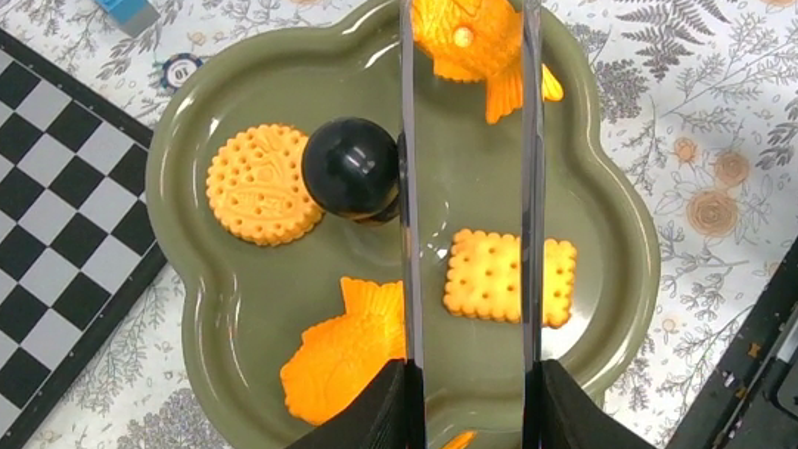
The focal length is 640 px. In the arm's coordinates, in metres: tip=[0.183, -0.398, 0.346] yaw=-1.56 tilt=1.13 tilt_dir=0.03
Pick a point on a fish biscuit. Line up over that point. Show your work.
Fish biscuit: at (466, 21)
Where the gripper would land: (490, 395)
Offset right in the picture ≈ -0.006 m
Offset up in the picture ≈ 0.103 m
Picture right, in the arm's axes = (cos(yaw), sin(yaw)) = (cos(-1.56), sin(-1.56)) = (0.011, -1.000)
Picture up, in the arm's axes = (-sin(yaw), cos(yaw)) = (1.000, 0.011)
Move = offset right × picture right + offset up × picture up = -0.006 × (0.011, -1.000) + 0.103 × (1.000, 0.011) = (0.103, 0.007) m
Goal = tip + move = (0.183, -0.398) + (0.103, 0.007) = (0.286, -0.391) m
Distance to move = √(0.103² + 0.007²) = 0.103 m
Lined up before the move (within 0.02 m)? 0.103 ≥ 0.02, so no
